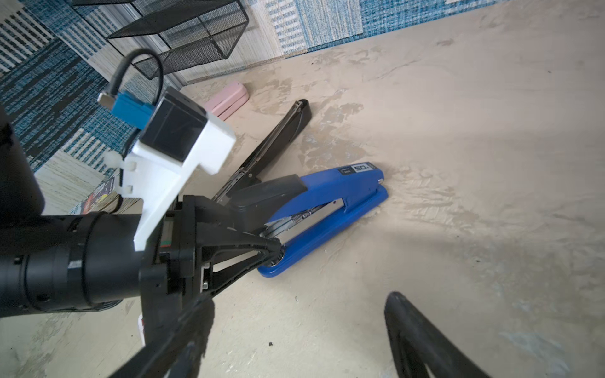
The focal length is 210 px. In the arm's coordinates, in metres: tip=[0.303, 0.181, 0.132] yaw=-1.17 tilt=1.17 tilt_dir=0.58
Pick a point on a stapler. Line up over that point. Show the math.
Stapler: pixel (327, 196)
Spot straight below the gripper: (351, 334)
Offset right in the picture ≈ 0.006 m, ignoring height (the point only appears left of the landing spot because of the viewpoint)
Offset up in the picture ≈ 0.093 m
Picture right, in the arm's axes = (cos(yaw), sin(yaw)) = (cos(-1.17), sin(-1.17)) = (0.390, -0.921)
Picture up, in the arm's axes = (-sin(yaw), cos(yaw)) = (0.921, 0.390)
Move = offset right × picture right + offset up × picture up = 0.006 × (0.390, -0.921) + 0.093 × (0.921, 0.390) = (0.088, 0.031) m
Goal = tip + move = (0.303, 0.181) + (0.088, 0.031) = (0.391, 0.212) m
Length of the move = √(0.088² + 0.031²) = 0.093 m
Lined up before the move (within 0.02 m)? 0.093 ≥ 0.02, so no
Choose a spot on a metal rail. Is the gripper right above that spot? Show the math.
Metal rail: pixel (270, 140)
Spot straight below the gripper: (351, 334)
Offset right in the picture ≈ -0.078 m
Offset up in the picture ≈ 0.231 m
Picture right, in the arm's axes = (cos(yaw), sin(yaw)) = (cos(-1.17), sin(-1.17)) = (0.390, -0.921)
Picture up, in the arm's axes = (-sin(yaw), cos(yaw)) = (0.921, 0.390)
Move = offset right × picture right + offset up × picture up = -0.078 × (0.390, -0.921) + 0.231 × (0.921, 0.390) = (0.182, 0.162) m
Goal = tip + move = (0.303, 0.181) + (0.182, 0.162) = (0.485, 0.343) m
Length of the move = √(0.182² + 0.162²) = 0.244 m
Lined up (within 0.02 m)? 0.244 ≥ 0.02, so no
